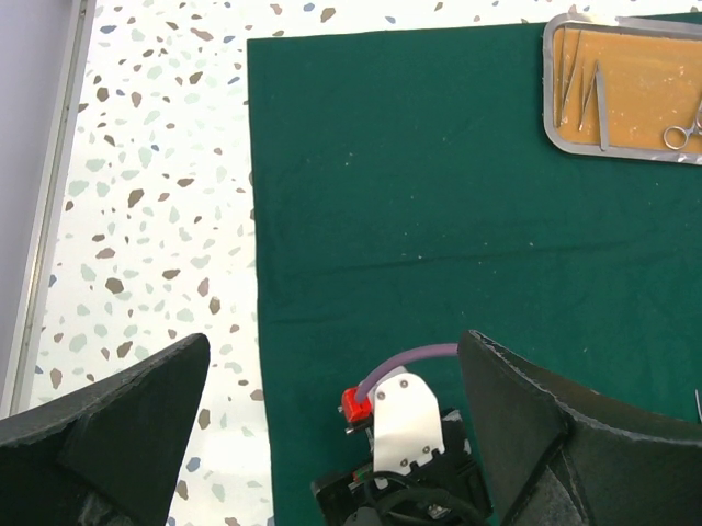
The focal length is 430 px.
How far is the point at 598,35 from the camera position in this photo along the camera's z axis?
0.541 metres

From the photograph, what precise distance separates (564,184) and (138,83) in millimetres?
523

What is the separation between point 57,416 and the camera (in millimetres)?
80

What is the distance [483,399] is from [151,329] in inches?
16.72

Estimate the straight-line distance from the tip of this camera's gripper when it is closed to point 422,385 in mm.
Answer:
186

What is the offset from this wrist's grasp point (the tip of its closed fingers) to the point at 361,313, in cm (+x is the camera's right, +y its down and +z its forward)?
(1.2, 2.7, 31.7)

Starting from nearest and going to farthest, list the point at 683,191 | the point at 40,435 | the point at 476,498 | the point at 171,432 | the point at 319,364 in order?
the point at 40,435
the point at 171,432
the point at 476,498
the point at 319,364
the point at 683,191

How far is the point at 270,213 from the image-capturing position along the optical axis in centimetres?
48.4

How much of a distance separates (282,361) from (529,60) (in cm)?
47.2

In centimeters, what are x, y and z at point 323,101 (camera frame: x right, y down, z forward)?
(-4.2, -19.9, 51.2)

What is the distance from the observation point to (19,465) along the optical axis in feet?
0.208

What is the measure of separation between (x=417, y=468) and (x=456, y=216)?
11.02 inches

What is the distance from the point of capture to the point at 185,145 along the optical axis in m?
0.498

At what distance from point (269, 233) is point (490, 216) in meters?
0.253

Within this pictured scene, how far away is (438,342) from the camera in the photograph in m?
0.462

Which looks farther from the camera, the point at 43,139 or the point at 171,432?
the point at 43,139

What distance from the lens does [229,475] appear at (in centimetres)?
43.3

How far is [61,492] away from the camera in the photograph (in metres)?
0.073

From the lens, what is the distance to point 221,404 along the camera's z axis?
1.463 ft

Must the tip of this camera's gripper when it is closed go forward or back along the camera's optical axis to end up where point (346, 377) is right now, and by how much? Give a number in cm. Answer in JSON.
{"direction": "forward", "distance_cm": 30.4}

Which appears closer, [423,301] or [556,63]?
[423,301]

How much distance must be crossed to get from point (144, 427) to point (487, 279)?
1.392ft

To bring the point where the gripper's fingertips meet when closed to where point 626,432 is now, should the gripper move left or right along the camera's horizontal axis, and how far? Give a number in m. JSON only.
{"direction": "right", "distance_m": 0.048}

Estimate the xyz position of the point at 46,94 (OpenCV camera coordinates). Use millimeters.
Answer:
(-383, -211, 519)

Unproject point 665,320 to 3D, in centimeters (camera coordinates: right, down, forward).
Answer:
(34.5, 6.0, 47.5)

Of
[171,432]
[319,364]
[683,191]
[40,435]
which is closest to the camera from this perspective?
[40,435]
